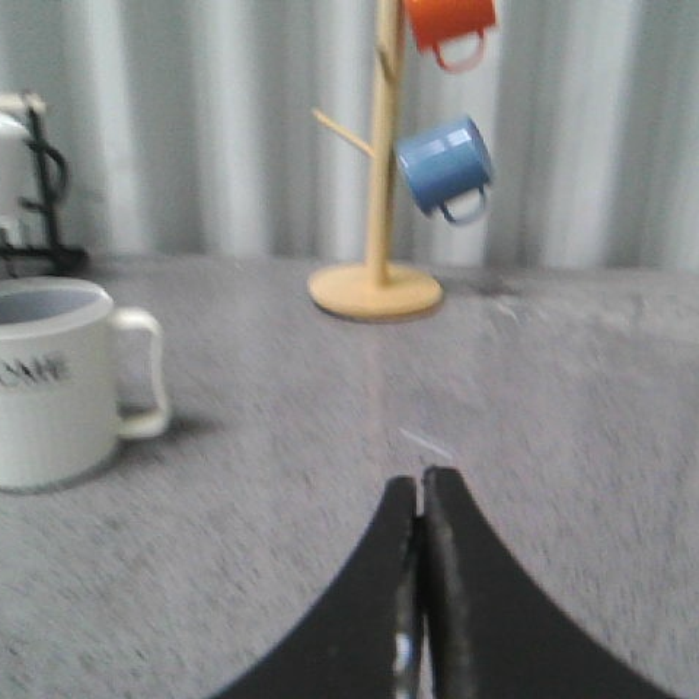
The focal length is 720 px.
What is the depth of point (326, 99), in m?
0.765
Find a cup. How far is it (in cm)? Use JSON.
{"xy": [40, 421], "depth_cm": 37.2}
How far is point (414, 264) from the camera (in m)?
0.805
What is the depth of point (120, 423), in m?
0.424
